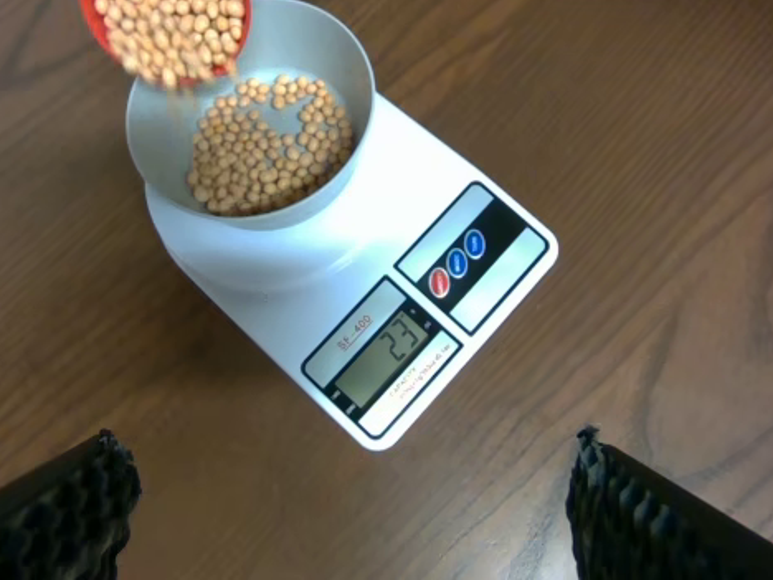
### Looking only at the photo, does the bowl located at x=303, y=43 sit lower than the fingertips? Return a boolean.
false

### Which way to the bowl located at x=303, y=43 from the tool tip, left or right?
left

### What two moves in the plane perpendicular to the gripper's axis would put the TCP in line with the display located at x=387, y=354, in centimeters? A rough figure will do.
right by 2 cm, then down by 8 cm

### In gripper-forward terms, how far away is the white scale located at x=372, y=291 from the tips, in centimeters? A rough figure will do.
around 18 cm

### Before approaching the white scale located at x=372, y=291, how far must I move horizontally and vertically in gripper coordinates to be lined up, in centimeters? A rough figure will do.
right by 1 cm, then down by 6 cm

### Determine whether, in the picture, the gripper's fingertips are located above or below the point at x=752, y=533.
above

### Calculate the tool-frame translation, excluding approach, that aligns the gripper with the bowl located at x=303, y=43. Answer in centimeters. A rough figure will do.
left by 3 cm, then up by 6 cm

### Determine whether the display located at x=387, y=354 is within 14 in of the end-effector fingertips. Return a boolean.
true

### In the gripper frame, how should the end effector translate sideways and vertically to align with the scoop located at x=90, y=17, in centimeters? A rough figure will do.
left by 10 cm, then up by 7 cm

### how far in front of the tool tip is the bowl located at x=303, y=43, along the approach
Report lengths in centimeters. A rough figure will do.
around 24 cm

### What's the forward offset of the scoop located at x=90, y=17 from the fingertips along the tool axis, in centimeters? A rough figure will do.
around 16 cm

